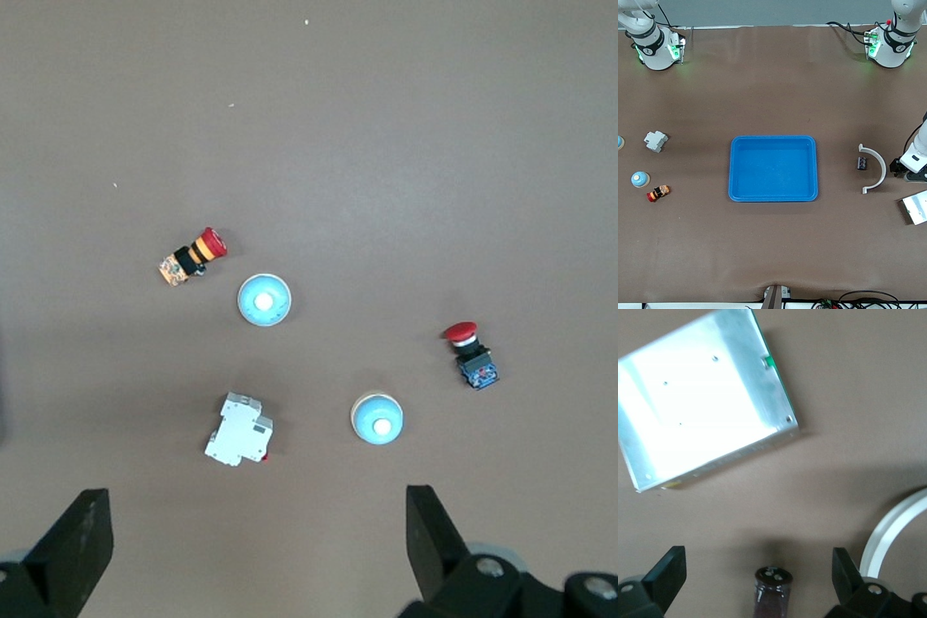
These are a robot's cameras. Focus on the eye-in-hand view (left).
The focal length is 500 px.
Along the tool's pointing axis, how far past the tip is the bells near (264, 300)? 43.0 cm
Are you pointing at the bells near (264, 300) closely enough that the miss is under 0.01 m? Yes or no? no
